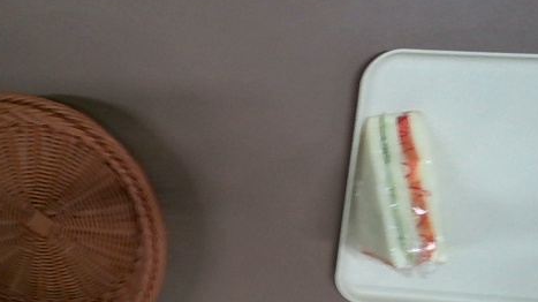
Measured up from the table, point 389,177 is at 4.8 centimeters.
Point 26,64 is 0.0 centimeters above the table.
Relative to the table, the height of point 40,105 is 4.9 centimeters.
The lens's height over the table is 43.9 centimeters.
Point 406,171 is 4.5 centimeters above the table.
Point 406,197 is 6.5 centimeters above the table.
